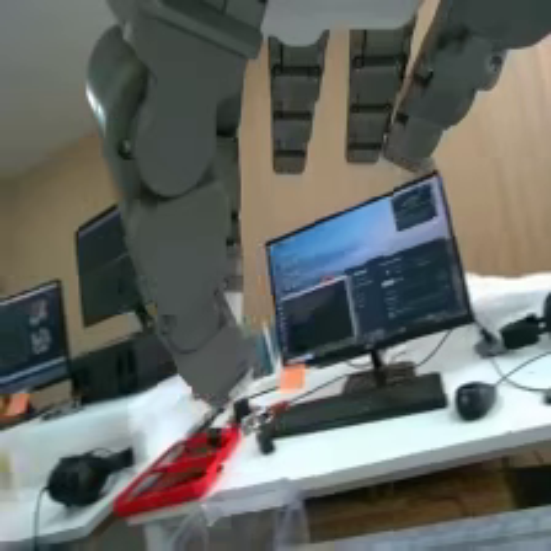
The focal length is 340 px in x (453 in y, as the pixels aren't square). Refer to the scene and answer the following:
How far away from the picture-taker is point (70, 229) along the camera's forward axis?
3.429 m

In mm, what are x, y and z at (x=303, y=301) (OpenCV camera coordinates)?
(76, 63, 1048)

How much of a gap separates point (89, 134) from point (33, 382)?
2.597m

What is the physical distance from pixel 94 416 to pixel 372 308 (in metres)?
0.876

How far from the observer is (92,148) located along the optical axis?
3.377m

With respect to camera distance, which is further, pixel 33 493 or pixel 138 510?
pixel 33 493

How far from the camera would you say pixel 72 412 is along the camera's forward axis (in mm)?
1161

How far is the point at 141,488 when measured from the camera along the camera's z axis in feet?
2.463

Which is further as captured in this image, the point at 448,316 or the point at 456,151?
the point at 456,151

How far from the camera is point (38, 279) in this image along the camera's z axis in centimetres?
351.2

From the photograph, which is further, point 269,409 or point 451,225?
point 269,409

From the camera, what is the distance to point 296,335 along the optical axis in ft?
3.432

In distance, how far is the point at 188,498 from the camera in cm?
66.1

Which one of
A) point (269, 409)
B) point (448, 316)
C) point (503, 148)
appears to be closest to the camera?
point (448, 316)

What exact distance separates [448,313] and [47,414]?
1425 mm

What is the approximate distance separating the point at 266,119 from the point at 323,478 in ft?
8.790

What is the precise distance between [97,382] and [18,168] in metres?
3.503

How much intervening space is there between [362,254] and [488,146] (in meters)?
1.817

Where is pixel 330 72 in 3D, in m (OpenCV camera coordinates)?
(0.431, -1.269, 2.802)

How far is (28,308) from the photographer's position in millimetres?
1425

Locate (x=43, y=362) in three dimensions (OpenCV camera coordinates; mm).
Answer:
(-993, 281, 1405)

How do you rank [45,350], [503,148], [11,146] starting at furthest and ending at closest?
[11,146], [503,148], [45,350]

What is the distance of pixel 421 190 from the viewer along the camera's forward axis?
3.105ft
